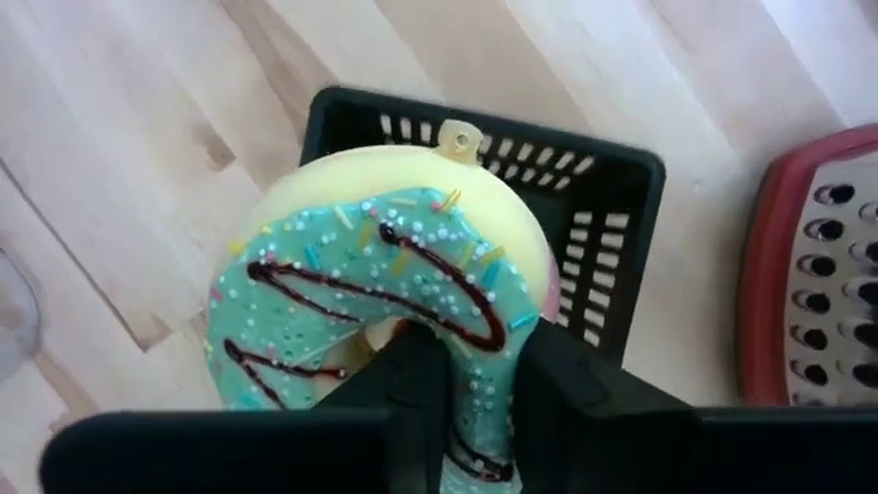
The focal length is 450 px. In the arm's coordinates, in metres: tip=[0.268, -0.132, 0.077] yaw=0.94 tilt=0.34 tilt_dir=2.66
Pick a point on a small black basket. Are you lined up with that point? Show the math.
Small black basket: at (586, 180)
Going straight down, the gripper lands at: (480, 318)
Error right in the image ≈ 0.041 m
Error up in the image ≈ 0.040 m
Image right, in the arm's axes = (cos(yaw), sin(yaw)) = (cos(0.94), sin(0.94)) = (0.590, 0.808)
Image up, in the arm's axes = (-sin(yaw), cos(yaw)) = (-0.808, 0.590)
Move = error right × image right + error up × image up = 0.041 × (0.590, 0.808) + 0.040 × (-0.808, 0.590) = (-0.008, 0.057) m
New position = tip + move = (0.268, -0.132) + (-0.008, 0.057) = (0.260, -0.075) m
Length of the move = √((-0.008)² + 0.057²) = 0.058 m
Lined up (within 0.02 m)? 0.058 ≥ 0.02, so no
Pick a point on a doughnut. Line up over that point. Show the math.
Doughnut: at (388, 238)
Going straight down, the gripper lands at: (480, 318)
Error right in the image ≈ -0.017 m
Error up in the image ≈ 0.020 m
Image right, in the arm's axes = (cos(yaw), sin(yaw)) = (cos(0.94), sin(0.94)) = (0.590, 0.808)
Image up, in the arm's axes = (-sin(yaw), cos(yaw)) = (-0.808, 0.590)
Move = error right × image right + error up × image up = -0.017 × (0.590, 0.808) + 0.020 × (-0.808, 0.590) = (-0.026, -0.002) m
New position = tip + move = (0.268, -0.132) + (-0.026, -0.002) = (0.242, -0.134) m
Length of the move = √((-0.026)² + (-0.002)²) = 0.026 m
Already lined up (within 0.02 m)? 0.026 ≥ 0.02, so no
